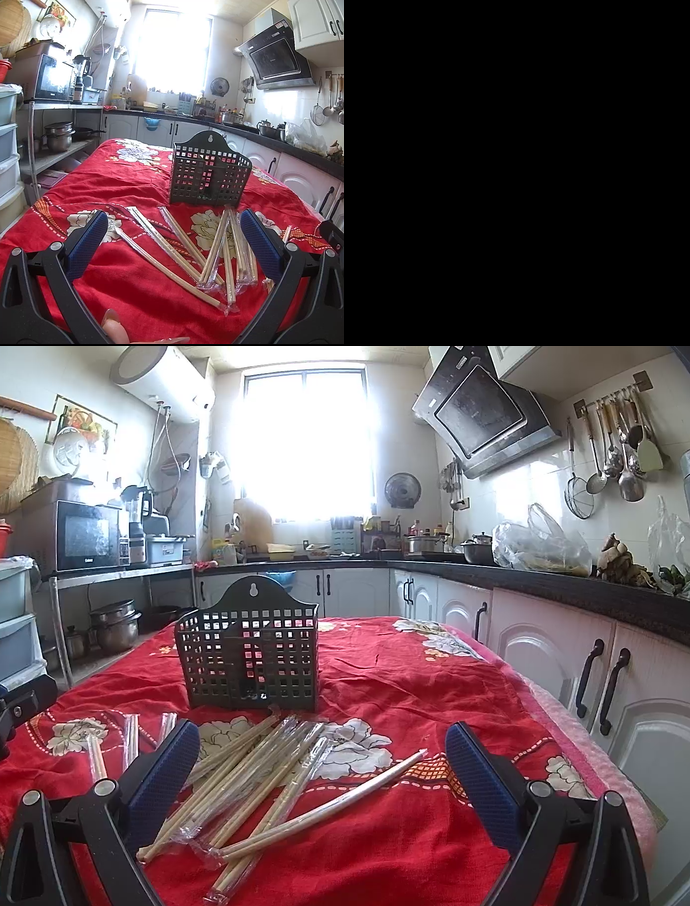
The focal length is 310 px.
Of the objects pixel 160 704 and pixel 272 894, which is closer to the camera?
pixel 272 894

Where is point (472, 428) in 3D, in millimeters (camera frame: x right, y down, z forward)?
(701, -1067, 1275)

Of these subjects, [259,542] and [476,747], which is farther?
[259,542]

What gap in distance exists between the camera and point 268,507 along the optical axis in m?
2.343

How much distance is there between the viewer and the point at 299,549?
7.552ft

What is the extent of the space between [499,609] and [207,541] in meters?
2.223

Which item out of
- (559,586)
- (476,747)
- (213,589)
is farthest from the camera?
(213,589)

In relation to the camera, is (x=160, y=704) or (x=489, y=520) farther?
(x=489, y=520)

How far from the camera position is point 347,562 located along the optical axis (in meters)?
1.852

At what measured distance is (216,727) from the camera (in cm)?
30.2

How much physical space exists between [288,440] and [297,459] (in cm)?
21.5

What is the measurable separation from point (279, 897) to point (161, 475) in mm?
2430

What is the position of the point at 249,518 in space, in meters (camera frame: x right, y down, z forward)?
(-0.756, -0.881, 2.259)

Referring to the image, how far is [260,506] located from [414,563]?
157.6 centimetres

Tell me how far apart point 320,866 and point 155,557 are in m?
1.710

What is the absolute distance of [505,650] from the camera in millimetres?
627

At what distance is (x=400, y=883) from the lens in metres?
0.128

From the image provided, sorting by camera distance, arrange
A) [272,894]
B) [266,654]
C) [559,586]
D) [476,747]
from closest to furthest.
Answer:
1. [476,747]
2. [272,894]
3. [266,654]
4. [559,586]

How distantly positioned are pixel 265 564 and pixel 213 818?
176.4cm

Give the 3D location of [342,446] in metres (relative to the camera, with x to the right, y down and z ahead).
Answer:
(0.000, -1.543, 2.289)

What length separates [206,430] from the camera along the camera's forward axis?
1.948 m

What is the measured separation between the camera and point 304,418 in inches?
87.76

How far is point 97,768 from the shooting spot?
0.649 ft
